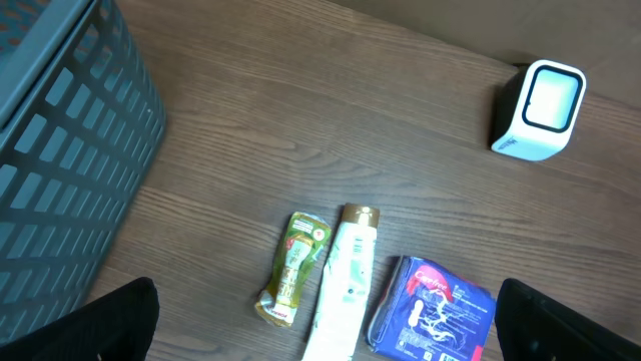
<question>What are the camera-frame x, y, z coordinates of the green packet, in cm? The axes are x right, y down, z forward.</question>
<answer>-1.7, 6.2, 40.1</answer>
